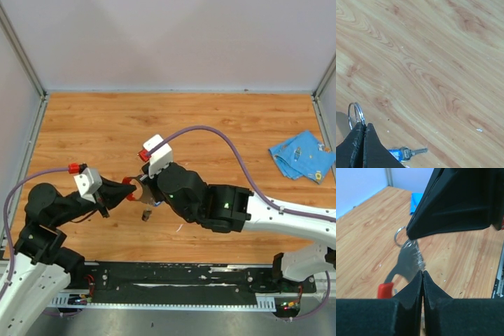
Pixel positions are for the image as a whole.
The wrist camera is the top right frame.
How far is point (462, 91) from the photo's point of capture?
1.696ft

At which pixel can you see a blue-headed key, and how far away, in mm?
(404, 153), 431 mm

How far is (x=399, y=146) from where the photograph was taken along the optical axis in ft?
1.439

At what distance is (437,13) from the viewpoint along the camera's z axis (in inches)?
23.31

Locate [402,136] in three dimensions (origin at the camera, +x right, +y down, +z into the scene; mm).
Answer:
(-32, 95, 448)

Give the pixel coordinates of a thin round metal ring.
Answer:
[356, 114]

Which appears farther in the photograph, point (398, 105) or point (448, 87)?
point (448, 87)

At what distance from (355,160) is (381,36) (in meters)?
0.464

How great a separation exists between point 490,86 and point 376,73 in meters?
0.230

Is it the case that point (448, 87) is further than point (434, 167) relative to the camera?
Yes

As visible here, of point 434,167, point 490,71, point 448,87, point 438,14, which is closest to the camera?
point 434,167

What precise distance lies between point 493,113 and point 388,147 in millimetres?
214

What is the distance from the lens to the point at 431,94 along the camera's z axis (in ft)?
1.635

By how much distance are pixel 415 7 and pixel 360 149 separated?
524mm

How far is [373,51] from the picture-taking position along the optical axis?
511 millimetres

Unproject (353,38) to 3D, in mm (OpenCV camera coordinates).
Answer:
(-140, -96, 515)

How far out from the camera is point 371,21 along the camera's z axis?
0.543 meters

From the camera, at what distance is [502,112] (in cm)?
51.6

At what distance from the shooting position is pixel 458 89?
517mm
